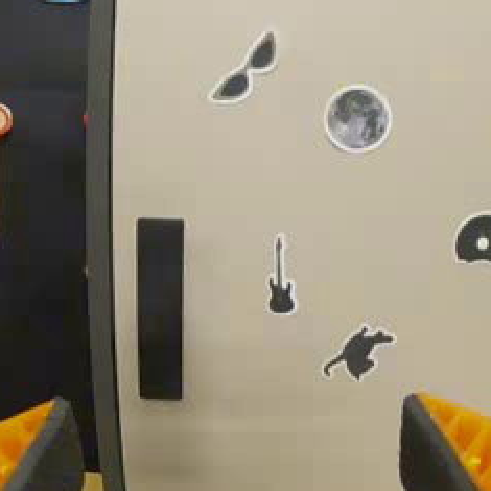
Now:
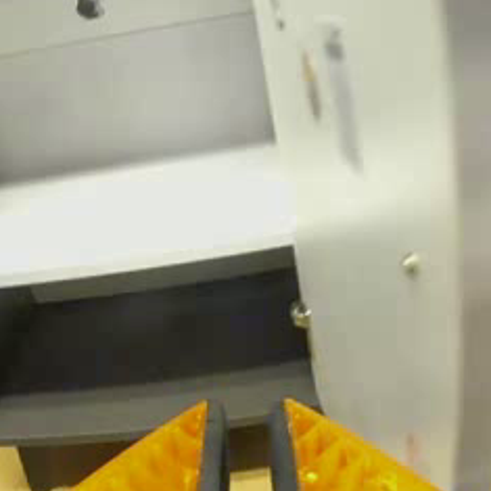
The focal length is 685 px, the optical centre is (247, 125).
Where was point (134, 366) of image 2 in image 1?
out of view
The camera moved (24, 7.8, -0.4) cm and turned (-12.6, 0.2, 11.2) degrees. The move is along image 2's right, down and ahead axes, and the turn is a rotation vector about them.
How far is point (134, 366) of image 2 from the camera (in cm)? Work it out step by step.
In image 1: out of view, so can't triangulate
Depth by eye ≈ 66.3 cm
